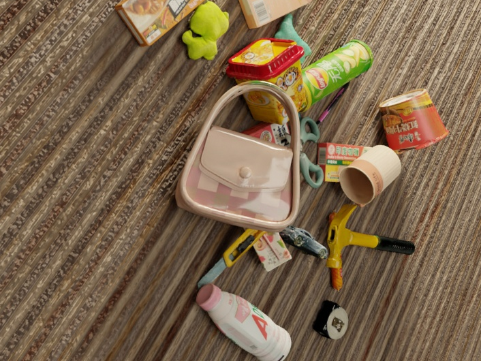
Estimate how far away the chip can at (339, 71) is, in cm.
122.1
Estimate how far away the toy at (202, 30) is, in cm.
104.2
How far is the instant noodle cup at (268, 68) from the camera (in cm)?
109.6
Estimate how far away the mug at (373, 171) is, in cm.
126.0
